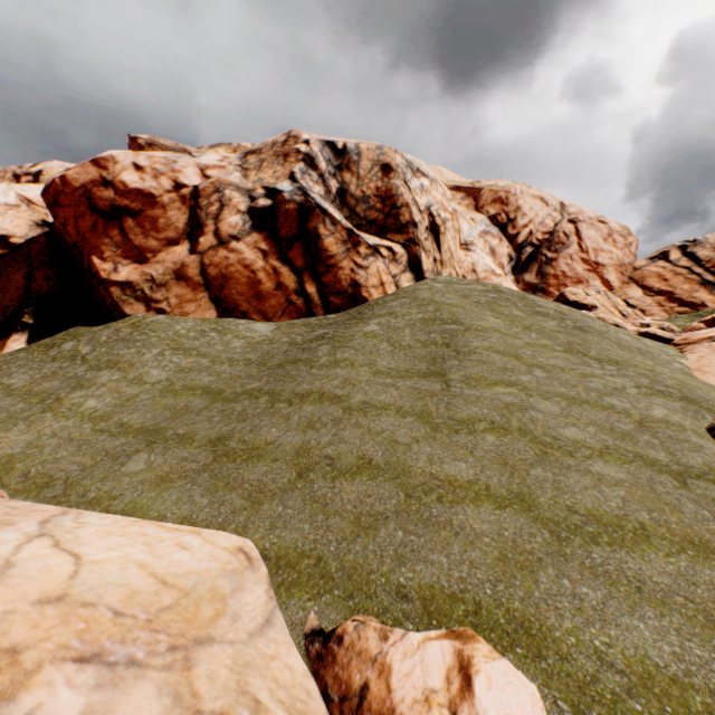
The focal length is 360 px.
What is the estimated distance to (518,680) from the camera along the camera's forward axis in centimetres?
486

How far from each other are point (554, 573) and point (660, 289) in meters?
56.0

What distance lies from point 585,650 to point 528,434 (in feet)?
20.0

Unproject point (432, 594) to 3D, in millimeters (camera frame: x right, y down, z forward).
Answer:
(1304, 4106, 6184)

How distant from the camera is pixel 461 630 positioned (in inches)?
216

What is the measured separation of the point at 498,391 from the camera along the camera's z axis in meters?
13.1

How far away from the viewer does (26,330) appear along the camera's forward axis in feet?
79.4

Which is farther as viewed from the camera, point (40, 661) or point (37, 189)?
point (37, 189)

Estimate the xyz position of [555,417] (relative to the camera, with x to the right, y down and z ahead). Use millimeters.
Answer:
(6435, 1940, 11602)

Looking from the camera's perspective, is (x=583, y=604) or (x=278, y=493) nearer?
(x=583, y=604)

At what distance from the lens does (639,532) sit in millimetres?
7234

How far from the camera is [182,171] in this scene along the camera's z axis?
2483 centimetres

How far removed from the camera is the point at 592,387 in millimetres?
14047

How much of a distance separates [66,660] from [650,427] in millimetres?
14502

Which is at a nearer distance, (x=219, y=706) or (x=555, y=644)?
(x=219, y=706)

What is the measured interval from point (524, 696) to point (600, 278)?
57.0 m

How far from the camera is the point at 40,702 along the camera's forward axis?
3.62 meters

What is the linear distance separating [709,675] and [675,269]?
59.3 m

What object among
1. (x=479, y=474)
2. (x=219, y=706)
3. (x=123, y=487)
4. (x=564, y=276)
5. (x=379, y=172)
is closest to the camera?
(x=219, y=706)

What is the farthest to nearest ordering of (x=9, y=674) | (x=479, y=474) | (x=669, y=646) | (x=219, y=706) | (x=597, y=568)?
(x=479, y=474), (x=597, y=568), (x=669, y=646), (x=219, y=706), (x=9, y=674)

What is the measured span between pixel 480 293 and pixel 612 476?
19.4 metres

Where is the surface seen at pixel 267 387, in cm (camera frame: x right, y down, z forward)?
(-377, 124, 1499)

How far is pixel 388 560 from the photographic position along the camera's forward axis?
273 inches
